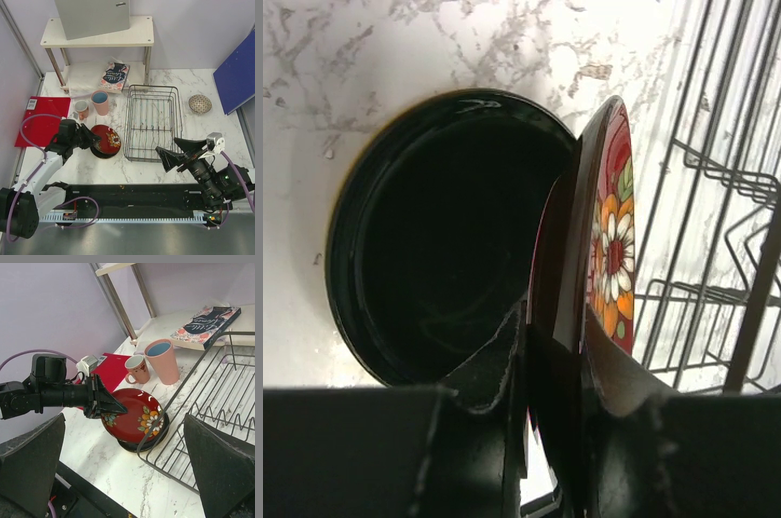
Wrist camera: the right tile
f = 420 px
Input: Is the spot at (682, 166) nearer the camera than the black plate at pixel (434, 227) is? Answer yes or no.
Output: No
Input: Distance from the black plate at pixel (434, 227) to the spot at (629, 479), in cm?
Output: Looks like 16.5 centimeters.
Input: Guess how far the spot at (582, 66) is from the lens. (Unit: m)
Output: Close to 0.240 meters.
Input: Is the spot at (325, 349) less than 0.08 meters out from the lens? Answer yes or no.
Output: No
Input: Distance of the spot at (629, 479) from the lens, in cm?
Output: Around 4.8 centimeters.
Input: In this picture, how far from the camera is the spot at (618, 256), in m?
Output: 0.189 meters, roughly.
